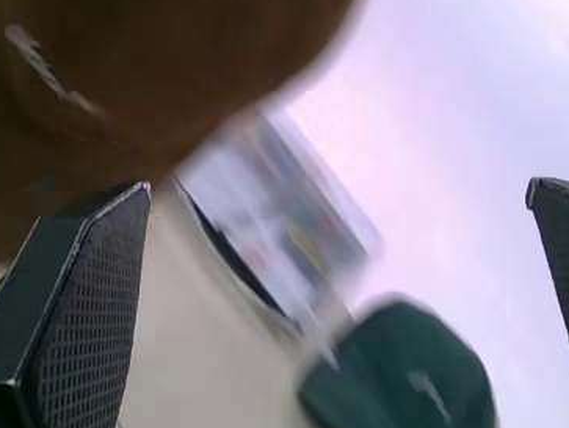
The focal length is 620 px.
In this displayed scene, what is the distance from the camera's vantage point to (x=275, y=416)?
487 millimetres

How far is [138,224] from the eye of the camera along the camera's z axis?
0.10 metres

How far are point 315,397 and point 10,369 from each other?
1.566 feet

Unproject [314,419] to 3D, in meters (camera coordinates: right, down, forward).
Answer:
(0.024, 0.169, 0.528)

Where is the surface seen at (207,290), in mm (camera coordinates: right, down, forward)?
(-64, 63, 515)

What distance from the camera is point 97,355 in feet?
0.25

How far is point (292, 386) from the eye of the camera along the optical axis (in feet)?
1.75

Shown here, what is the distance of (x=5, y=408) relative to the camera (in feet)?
0.19

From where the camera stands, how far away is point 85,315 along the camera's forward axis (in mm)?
72

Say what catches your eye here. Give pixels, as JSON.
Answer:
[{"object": "cap", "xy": [148, 10]}]

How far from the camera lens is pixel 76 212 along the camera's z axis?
0.08 m

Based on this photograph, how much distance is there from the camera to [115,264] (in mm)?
84

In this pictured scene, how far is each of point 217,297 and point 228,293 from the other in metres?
0.01

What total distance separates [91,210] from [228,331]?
439mm
